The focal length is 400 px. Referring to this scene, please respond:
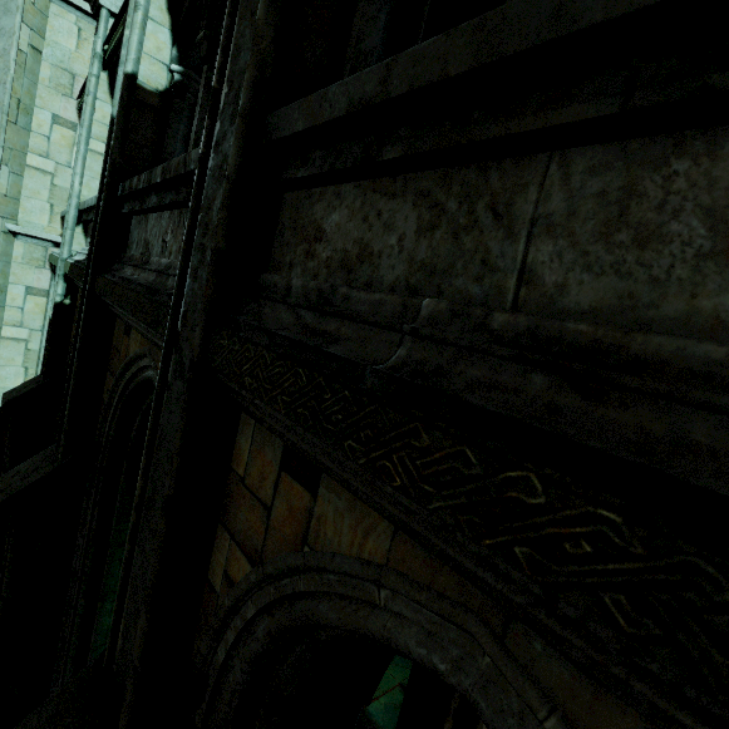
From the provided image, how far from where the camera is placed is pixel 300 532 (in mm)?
1549

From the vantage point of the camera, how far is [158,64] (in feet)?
13.3

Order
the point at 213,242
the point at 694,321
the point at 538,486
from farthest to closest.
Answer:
1. the point at 213,242
2. the point at 694,321
3. the point at 538,486

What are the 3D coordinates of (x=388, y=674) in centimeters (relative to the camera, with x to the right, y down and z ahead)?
(38, 494, 647)

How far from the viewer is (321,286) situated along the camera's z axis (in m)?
1.52

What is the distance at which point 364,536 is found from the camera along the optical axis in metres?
1.29

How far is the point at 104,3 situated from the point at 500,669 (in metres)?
8.93

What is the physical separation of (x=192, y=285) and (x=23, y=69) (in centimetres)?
990

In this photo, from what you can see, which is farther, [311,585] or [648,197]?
[311,585]

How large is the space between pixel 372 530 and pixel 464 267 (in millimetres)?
845

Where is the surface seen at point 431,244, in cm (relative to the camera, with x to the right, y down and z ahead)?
(20, -36, 118)

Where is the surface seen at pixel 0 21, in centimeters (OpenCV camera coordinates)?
(-679, -640, 762)

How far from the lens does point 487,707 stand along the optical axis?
1.01 meters

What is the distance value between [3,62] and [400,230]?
10.8 metres

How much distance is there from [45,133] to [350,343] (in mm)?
10925

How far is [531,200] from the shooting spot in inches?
37.8

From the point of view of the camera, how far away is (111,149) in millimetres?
3976

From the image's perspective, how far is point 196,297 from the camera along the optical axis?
1905 mm

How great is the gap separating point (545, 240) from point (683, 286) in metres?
0.30

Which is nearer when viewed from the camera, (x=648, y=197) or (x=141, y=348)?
(x=648, y=197)

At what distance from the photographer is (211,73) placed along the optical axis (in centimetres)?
349

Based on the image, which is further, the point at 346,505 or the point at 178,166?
the point at 178,166

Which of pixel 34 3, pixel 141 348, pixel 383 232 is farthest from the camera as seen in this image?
pixel 34 3
